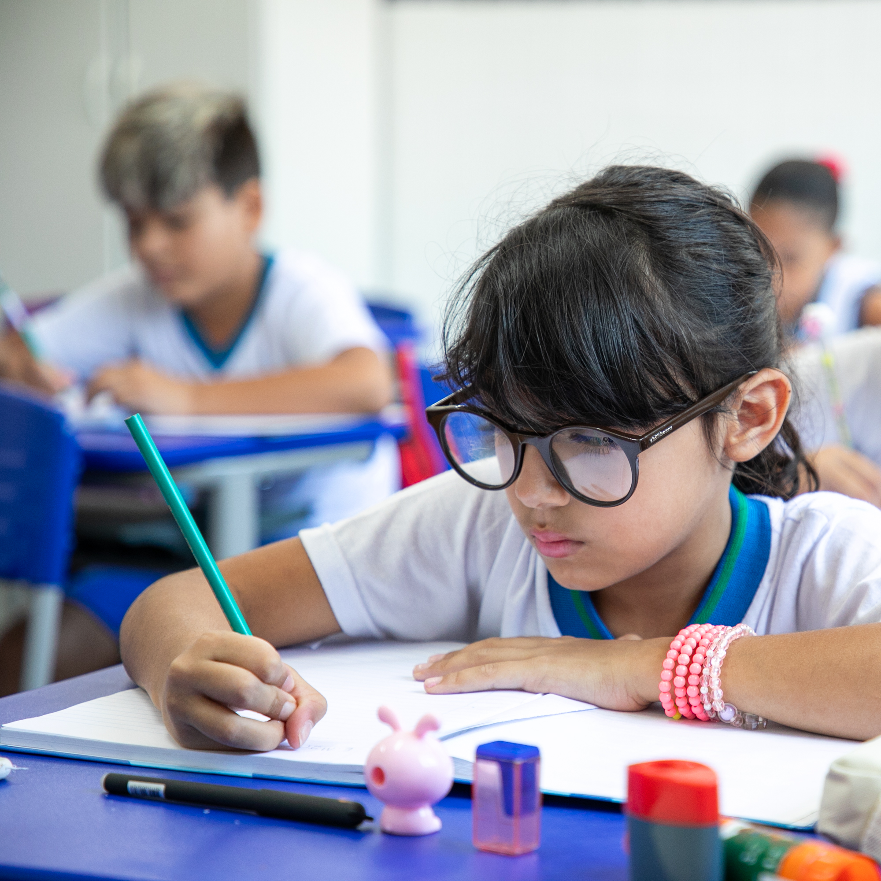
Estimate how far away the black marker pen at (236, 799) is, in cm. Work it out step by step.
Edges: (102, 779), (370, 818)
Actual span across the view: about 12.2 cm
Span in pixels = sqrt((370 - 102)^2 + (818 - 779)^2) = 271 px
Focal length: about 2950 px
Distance from the camera = focal length * actual span / span in pixels = 2950 * 12.2 / 271 = 132.8 cm
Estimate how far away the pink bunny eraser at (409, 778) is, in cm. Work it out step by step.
Edges: (389, 708), (390, 833)
Actual span across the view: about 5.6 cm
Span in pixels = sqrt((390 - 389)^2 + (833 - 708)^2) = 125 px
Distance from the camera = focal length * actual span / span in pixels = 2950 * 5.6 / 125 = 132.2 cm
